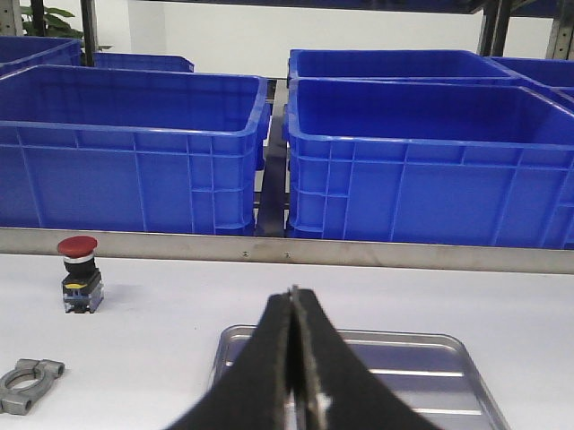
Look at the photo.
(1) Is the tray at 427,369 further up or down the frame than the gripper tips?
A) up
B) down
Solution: B) down
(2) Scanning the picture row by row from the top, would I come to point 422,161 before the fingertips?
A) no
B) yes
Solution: B) yes
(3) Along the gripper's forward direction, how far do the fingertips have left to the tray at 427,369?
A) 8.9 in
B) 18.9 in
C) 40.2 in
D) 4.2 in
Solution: A) 8.9 in
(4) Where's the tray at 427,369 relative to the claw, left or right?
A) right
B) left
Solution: A) right
